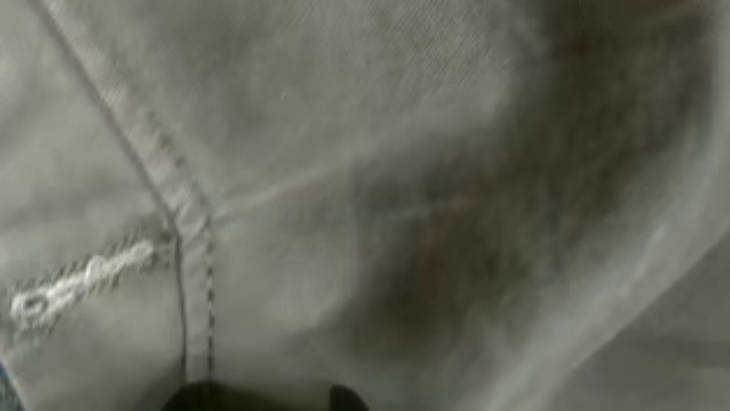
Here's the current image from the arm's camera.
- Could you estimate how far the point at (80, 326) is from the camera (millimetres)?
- 89mm
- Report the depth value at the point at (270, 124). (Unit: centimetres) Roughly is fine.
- 9cm
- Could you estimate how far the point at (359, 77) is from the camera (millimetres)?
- 95mm
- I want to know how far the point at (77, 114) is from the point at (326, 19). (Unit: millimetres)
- 32mm
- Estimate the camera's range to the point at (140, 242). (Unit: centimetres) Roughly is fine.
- 9cm
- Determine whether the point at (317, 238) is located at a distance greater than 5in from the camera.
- no
